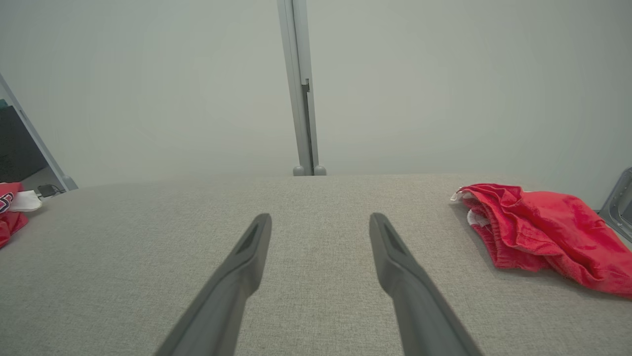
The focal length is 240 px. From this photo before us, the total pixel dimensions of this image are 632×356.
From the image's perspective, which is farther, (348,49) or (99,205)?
(348,49)

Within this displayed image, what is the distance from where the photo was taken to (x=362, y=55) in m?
0.624

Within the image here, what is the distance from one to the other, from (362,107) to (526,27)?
1.368 ft

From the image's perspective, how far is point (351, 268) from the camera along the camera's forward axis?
0.268 m

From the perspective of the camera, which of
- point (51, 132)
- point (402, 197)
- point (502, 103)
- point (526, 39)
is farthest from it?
point (51, 132)

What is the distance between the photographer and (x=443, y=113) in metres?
0.674

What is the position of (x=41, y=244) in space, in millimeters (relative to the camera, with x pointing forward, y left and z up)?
(359, 424, -73)

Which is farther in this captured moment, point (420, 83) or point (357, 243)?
point (420, 83)

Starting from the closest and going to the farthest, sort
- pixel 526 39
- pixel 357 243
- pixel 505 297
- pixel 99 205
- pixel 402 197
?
pixel 505 297, pixel 357 243, pixel 402 197, pixel 99 205, pixel 526 39

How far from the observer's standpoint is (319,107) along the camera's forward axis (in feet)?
2.332

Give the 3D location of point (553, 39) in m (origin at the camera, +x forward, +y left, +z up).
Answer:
(0.545, -0.570, 0.377)

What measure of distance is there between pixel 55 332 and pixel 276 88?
66.7 cm

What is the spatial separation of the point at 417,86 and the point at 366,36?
0.186 meters

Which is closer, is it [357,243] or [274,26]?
[357,243]

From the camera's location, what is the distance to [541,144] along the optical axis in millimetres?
679

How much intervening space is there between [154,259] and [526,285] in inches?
16.54

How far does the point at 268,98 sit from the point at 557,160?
2.882 feet

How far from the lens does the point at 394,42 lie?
599mm

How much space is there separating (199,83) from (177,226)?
0.535 metres

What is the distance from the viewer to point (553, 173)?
72.0 cm

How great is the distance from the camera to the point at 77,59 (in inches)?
27.84

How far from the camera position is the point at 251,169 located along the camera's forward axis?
2.805ft

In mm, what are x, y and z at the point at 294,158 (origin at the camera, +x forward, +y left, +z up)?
(816, 69, 130)
